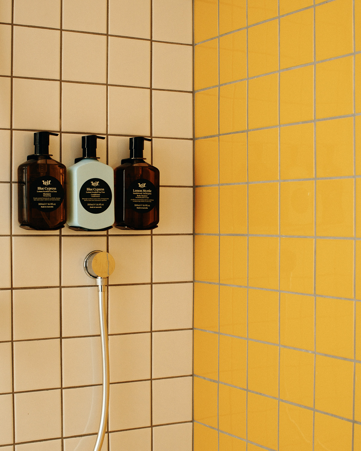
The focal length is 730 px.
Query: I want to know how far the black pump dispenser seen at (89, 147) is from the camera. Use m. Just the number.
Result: 1.428
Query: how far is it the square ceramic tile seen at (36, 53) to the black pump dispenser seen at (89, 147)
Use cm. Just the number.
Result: 21.6
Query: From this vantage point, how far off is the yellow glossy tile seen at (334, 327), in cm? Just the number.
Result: 132.2
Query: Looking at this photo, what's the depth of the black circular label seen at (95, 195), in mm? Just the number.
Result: 1420
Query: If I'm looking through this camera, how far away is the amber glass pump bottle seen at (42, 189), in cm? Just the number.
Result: 137.9
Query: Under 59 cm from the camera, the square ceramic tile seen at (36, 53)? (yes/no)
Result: no
